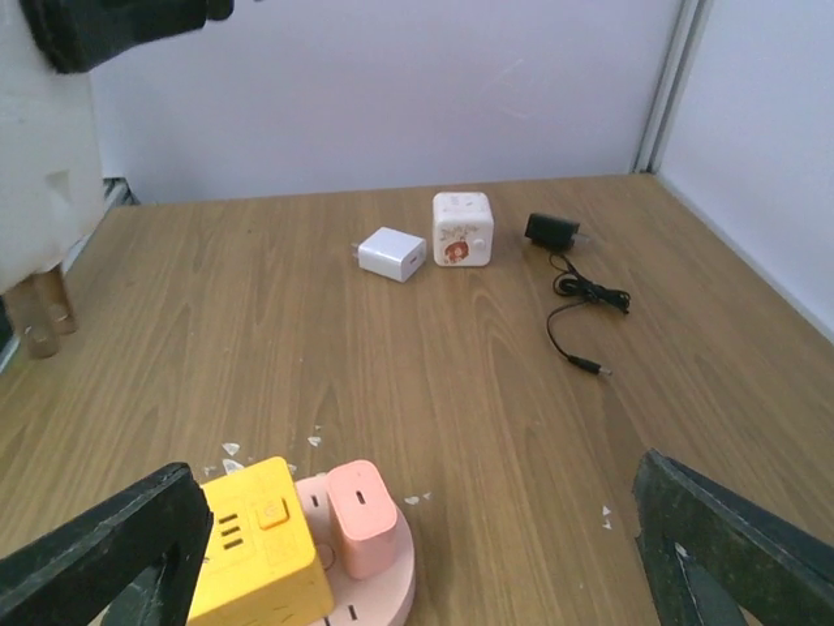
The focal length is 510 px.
1. Comparing closeness to the camera, which of these claims is a mistake: the yellow cube adapter seen at [262, 574] is nearer or the white adapter seen at [392, 253] is nearer?
the white adapter is nearer
2. To carry the white adapter seen at [392, 253] over to the yellow cube adapter seen at [262, 574], should the arm head toward the right side of the frame?
no
3. Suppose you skip the yellow cube adapter seen at [262, 574] except when it is farther from the camera than the white adapter seen at [392, 253]. Do you skip the yellow cube adapter seen at [262, 574]?
yes
4. If a zoomed-in crop is centered on the white adapter seen at [392, 253] and I want it on the yellow cube adapter seen at [262, 574] instead, which way do I slide the crop, right or left?
left
5. Which of the white adapter seen at [392, 253] or the yellow cube adapter seen at [262, 574] leaves more empty space between itself and the top of the image?
the yellow cube adapter
